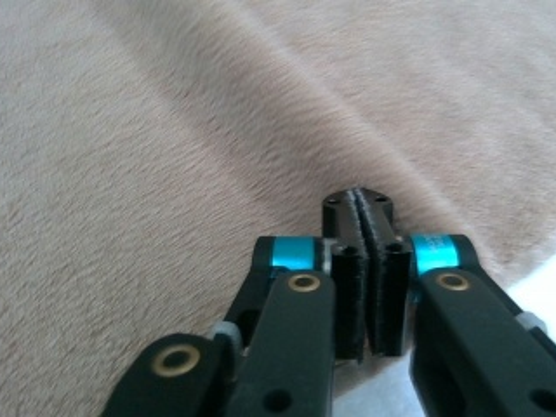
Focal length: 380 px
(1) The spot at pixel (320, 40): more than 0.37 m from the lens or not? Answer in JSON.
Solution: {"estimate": false}
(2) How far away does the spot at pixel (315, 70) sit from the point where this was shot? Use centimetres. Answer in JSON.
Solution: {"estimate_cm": 14.8}
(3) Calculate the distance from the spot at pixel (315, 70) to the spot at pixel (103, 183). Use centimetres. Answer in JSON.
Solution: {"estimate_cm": 8.8}
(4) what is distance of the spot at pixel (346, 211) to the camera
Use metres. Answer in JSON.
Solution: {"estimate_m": 0.093}
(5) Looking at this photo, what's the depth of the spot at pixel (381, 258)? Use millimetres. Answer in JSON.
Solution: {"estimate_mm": 76}
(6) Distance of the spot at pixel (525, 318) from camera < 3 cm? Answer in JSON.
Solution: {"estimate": false}
